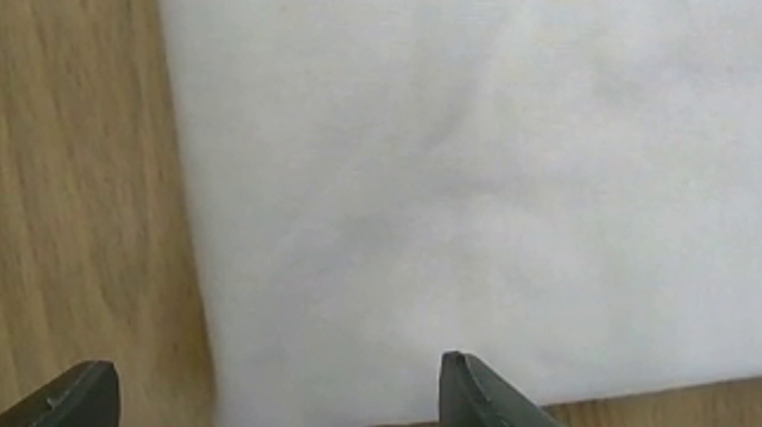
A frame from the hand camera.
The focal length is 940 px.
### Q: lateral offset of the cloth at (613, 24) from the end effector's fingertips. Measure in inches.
right 2.5

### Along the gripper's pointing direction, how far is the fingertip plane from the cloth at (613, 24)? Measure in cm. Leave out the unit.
6.9

